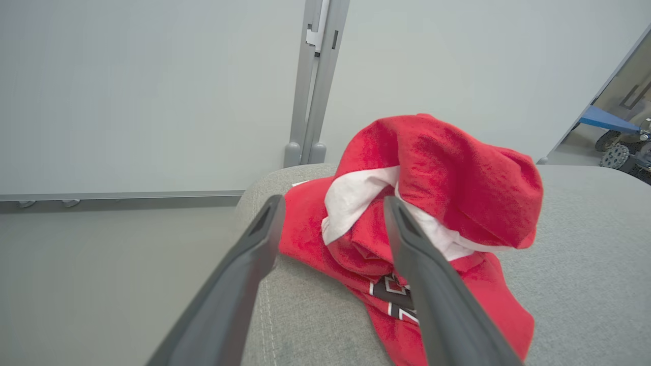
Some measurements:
viewer distance to the red jersey at x=457, y=173 (meters) = 0.132
more distant of the spot at x=278, y=309 / the seat cushion at x=585, y=254 = seat cushion at x=585, y=254
the spot at x=216, y=189/the spot at x=91, y=305 farther from lens = spot at x=216, y=189
